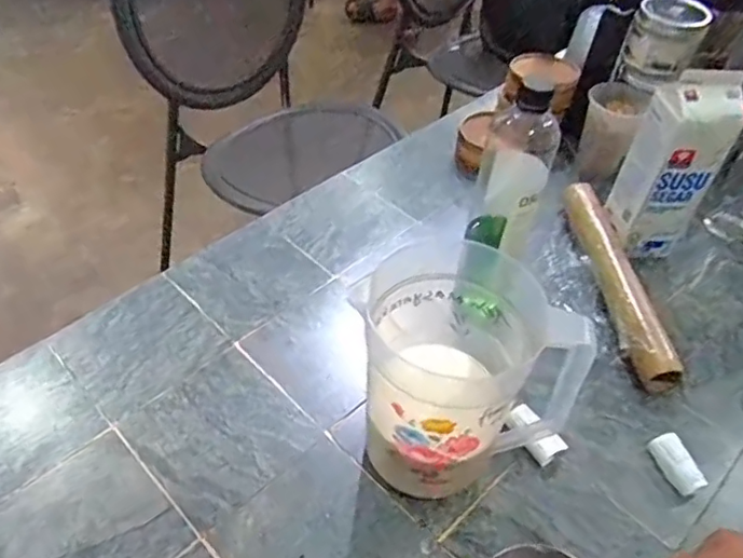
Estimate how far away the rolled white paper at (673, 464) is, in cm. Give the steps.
Edges: (656, 436), (695, 494)
True size ~ 6.7 cm
Size in the image = sqrt((695 - 656)**2 + (494 - 436)**2) = 70 px
Focal length ~ 620 px
Distance from the camera = focal length * true size / size in the image = 620 * 6.7 / 70 = 59.3 cm
